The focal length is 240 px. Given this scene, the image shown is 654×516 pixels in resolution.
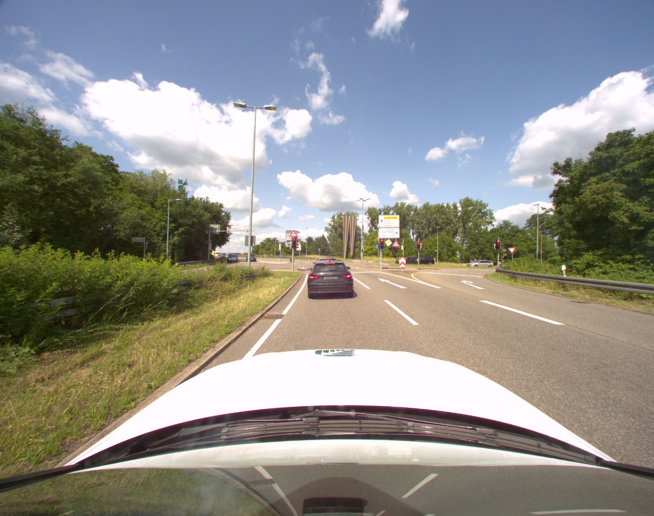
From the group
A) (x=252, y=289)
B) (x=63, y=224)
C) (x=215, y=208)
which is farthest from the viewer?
(x=215, y=208)

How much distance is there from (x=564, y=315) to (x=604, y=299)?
13.4ft

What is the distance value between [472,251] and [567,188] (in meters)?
60.9

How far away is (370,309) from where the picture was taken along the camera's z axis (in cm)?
688

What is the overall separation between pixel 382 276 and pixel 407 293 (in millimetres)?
7955

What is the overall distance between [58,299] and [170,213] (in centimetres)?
3444

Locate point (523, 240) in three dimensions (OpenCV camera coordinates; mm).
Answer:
(60007, -4829, 76535)

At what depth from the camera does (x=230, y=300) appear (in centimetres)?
745

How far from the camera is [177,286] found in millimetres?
5779

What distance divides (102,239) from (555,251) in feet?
316

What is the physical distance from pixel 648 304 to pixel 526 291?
12.3 ft

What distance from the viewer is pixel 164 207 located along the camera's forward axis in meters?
32.5

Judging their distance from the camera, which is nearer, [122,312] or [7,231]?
[122,312]

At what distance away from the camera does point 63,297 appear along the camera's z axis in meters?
3.77

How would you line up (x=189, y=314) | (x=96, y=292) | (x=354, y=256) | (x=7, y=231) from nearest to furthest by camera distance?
(x=96, y=292) → (x=189, y=314) → (x=7, y=231) → (x=354, y=256)

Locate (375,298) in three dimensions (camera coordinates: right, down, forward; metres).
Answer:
(1.56, 1.49, 8.68)

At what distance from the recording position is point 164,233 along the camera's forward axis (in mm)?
34161

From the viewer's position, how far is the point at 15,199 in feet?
50.8

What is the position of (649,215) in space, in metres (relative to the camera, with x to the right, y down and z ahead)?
(18.19, -2.33, 14.01)

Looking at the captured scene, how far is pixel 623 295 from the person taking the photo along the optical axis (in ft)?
28.9

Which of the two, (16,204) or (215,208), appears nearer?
(16,204)

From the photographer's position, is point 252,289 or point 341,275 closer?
point 341,275

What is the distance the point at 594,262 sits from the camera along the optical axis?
54.0 ft
